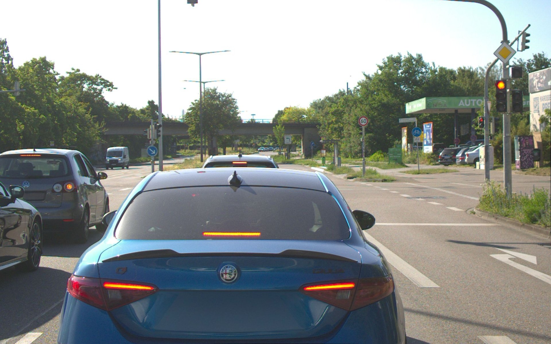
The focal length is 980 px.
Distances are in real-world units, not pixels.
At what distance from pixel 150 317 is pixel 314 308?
78 centimetres

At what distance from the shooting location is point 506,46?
24.5 metres

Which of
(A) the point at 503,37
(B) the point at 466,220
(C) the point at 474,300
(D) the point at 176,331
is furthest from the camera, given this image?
(A) the point at 503,37

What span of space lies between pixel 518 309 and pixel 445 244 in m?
7.11

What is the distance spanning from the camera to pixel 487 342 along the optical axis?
7.96m

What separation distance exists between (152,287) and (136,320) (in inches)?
6.7

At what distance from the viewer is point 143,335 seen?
458cm

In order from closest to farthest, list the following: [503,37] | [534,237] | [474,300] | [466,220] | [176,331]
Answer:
1. [176,331]
2. [474,300]
3. [534,237]
4. [466,220]
5. [503,37]

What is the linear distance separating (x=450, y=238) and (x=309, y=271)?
1383 centimetres

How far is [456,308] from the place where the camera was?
977 cm

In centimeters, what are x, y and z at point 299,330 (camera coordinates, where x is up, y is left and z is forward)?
(-76, -12, 463)

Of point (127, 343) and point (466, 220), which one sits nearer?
point (127, 343)

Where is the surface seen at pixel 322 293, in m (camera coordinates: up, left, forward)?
(-0.58, -0.23, 4.60)

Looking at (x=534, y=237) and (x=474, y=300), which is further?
(x=534, y=237)

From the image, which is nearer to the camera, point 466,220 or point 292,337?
point 292,337

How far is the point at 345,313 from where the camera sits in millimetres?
4556

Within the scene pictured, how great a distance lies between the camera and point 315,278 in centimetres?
460

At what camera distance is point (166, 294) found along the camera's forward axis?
456 centimetres

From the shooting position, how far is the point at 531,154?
5555 centimetres

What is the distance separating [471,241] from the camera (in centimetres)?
1742

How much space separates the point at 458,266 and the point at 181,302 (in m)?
9.49

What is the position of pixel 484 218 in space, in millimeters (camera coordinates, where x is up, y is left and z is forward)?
(-1162, -5000, 23291)

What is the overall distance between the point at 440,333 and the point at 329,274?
4.11 m
